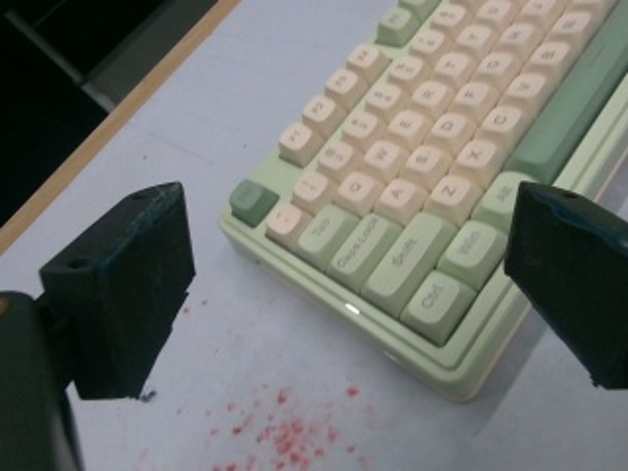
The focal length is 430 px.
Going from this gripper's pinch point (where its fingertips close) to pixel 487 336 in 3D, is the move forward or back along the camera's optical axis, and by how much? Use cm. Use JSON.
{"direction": "forward", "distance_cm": 3.0}

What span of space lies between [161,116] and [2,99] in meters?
1.36

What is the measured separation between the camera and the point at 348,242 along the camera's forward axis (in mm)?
170

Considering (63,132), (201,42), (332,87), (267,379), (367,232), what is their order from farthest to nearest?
(63,132) > (201,42) > (332,87) > (267,379) > (367,232)

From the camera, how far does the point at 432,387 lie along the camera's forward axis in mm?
149

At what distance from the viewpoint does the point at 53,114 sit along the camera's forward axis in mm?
1471

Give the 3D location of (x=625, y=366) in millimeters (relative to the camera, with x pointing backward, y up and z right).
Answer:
(-71, -22, 53)

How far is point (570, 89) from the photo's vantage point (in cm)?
16.2

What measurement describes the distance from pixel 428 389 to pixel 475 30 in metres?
0.16

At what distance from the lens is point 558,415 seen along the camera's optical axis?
5.26 inches

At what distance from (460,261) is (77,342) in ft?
0.38

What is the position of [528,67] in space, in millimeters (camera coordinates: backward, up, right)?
(-177, 71, 91)

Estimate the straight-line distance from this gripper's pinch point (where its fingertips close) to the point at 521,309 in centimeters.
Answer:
8.1

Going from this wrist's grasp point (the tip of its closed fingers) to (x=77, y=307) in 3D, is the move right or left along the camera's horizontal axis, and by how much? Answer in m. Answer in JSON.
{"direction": "left", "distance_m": 0.047}

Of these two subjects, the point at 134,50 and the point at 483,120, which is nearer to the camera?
the point at 483,120

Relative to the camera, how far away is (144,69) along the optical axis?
1564 mm

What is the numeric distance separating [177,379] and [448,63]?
20.0 centimetres

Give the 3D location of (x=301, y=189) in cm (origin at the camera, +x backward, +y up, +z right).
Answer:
(-19.2, 2.1, -0.6)

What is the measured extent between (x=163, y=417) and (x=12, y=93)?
1.57m

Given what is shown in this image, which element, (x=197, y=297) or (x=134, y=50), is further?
(x=134, y=50)

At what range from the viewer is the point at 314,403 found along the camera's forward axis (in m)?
0.17

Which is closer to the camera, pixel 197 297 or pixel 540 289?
pixel 540 289

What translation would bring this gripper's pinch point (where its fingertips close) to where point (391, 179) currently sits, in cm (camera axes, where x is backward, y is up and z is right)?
(-7.5, 2.0, 2.5)

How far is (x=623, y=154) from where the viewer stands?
160mm

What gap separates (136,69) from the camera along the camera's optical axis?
154.7 cm

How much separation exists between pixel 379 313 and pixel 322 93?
0.13 meters

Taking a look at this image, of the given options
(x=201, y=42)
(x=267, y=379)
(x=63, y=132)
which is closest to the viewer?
(x=267, y=379)
